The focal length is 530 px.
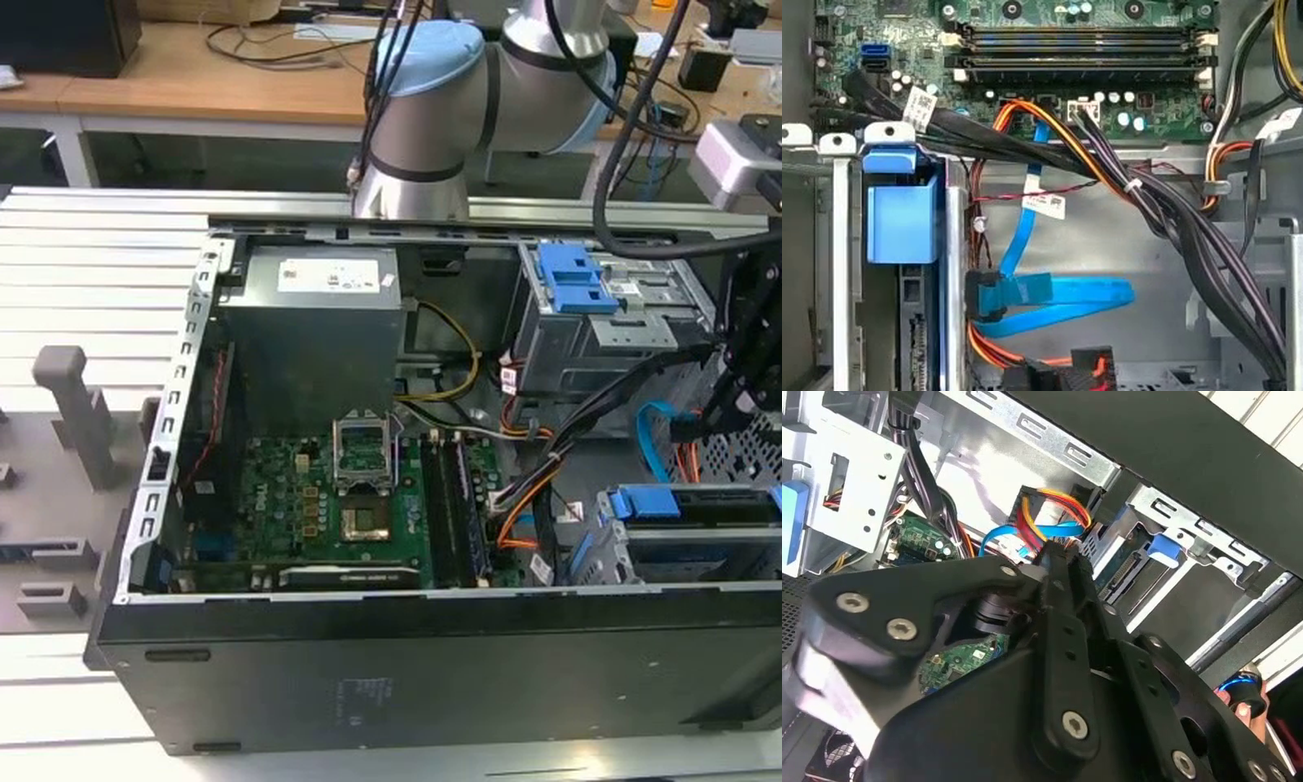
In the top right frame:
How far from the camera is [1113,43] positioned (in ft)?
1.028

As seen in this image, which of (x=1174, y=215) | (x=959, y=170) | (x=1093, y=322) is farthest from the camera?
(x=1093, y=322)

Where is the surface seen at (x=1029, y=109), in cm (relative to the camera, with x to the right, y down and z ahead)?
(-0.7, -4.6, 28.3)

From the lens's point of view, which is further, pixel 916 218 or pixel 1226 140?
pixel 1226 140

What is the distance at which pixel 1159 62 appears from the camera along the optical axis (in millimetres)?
316

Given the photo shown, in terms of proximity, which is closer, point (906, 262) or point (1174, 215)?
point (906, 262)

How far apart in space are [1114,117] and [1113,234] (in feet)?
0.245

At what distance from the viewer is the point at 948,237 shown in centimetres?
18.9

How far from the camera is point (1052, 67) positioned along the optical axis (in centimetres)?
29.8

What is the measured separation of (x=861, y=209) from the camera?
0.182m

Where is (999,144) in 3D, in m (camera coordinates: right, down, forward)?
(-0.021, -0.025, 0.258)

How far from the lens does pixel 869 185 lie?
0.179 meters

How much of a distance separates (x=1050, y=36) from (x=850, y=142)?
0.172 m

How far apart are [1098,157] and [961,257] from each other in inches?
4.17

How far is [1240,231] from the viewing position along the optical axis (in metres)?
0.281

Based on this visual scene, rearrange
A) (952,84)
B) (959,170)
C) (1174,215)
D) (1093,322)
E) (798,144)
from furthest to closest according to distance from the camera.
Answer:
(1093,322), (952,84), (1174,215), (959,170), (798,144)

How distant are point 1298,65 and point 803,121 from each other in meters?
0.304

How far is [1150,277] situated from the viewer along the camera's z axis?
0.342 metres

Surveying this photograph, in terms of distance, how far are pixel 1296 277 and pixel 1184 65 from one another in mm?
172

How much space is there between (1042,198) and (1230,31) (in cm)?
17.1

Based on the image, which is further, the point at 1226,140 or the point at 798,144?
the point at 1226,140

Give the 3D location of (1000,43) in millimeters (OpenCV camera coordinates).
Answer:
(-25, -90, 310)

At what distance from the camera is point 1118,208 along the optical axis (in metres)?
0.342
